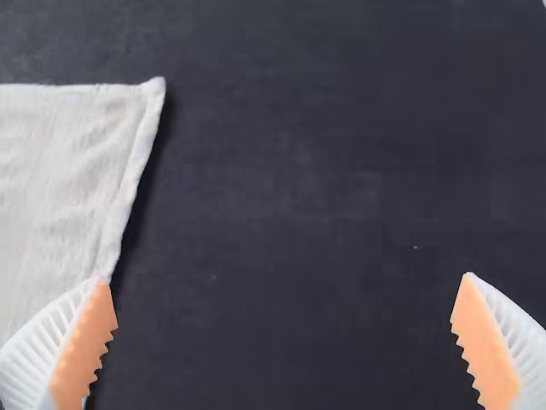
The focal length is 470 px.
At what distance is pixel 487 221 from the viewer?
277 millimetres

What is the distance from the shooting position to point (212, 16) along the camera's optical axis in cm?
35.9

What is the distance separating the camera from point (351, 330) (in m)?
0.246

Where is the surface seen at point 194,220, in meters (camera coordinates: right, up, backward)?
(-0.050, -0.003, -0.274)

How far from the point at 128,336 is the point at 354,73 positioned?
9.39 inches

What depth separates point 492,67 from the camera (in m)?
0.343

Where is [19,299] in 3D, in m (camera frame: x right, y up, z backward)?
(-0.162, -0.053, -0.246)

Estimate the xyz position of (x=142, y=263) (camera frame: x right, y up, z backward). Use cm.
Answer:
(-7.9, -2.8, -26.2)

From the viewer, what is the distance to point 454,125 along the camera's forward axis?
1.022ft

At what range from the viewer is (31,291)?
0.249 m

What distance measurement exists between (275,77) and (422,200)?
0.447 ft

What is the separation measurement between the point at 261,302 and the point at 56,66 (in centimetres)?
26.2

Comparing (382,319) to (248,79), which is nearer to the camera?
(382,319)

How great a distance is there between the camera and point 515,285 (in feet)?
0.844

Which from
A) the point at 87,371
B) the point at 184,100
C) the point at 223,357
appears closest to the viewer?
the point at 87,371

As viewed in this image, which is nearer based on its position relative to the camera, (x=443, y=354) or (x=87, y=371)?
(x=87, y=371)

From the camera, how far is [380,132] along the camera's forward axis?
12.03 inches

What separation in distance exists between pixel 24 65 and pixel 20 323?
9.17 inches

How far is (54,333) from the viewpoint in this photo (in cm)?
10.0

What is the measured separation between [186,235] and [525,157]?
0.801ft

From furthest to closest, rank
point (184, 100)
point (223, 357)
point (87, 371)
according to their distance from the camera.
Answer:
point (184, 100) → point (223, 357) → point (87, 371)

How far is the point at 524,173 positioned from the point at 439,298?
0.121m
